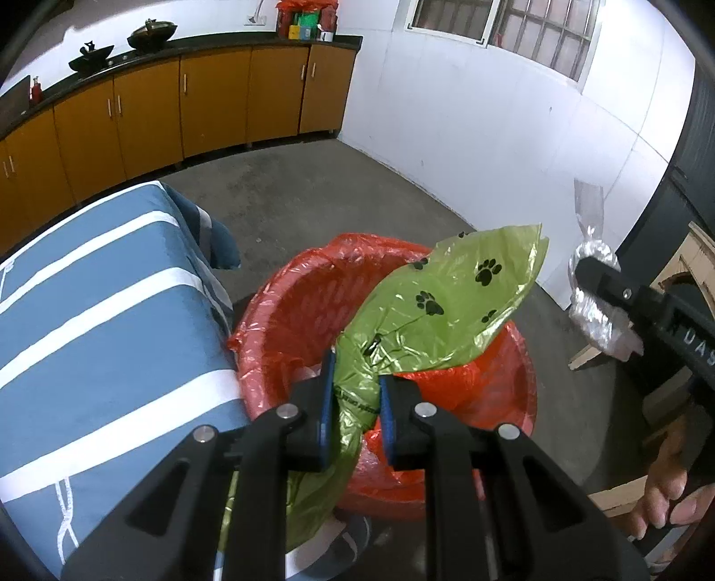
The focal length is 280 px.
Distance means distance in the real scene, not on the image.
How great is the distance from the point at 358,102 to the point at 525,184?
4.124ft

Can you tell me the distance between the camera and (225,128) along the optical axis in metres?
1.291

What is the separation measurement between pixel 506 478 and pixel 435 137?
63.53 inches

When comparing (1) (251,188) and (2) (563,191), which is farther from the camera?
(1) (251,188)

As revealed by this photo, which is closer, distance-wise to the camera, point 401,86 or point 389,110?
point 401,86

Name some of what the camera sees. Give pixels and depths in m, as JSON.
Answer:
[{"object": "red-lined bin", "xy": [264, 322], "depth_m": 0.217}, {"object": "concrete floor", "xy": [313, 201], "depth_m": 1.254}, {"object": "green paw-print bag", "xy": [443, 309], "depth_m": 0.118}]

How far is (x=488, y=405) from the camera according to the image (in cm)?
25.9

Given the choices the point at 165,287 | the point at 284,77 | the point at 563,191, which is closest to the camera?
the point at 165,287

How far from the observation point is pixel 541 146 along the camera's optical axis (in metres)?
0.897

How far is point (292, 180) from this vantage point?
1357mm

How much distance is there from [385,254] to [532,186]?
45.82 inches

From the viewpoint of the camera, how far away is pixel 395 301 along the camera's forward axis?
0.408 ft

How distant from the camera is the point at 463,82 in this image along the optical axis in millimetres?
1016

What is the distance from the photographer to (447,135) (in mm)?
1252

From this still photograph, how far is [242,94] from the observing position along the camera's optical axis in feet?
3.895

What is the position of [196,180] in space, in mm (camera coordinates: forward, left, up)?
(1231, 876, 611)

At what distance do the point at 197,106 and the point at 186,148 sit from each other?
10.31 inches

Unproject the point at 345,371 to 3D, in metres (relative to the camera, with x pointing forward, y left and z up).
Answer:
(0.104, 0.004, -0.031)
